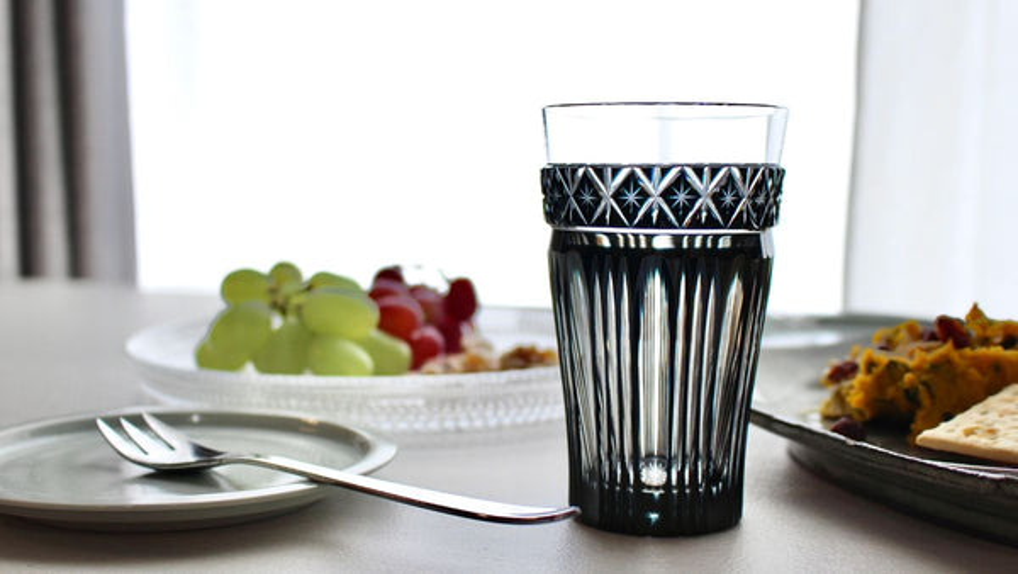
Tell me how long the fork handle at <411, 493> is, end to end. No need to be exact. Around 10 cm.
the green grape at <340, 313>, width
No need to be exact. Around 2 cm.
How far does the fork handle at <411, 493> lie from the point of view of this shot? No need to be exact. Around 49 cm.
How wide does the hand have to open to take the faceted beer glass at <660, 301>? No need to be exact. Around 6 cm.
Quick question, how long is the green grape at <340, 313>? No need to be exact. Around 3 cm.
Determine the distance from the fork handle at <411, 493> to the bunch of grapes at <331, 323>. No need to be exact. Around 22 cm.
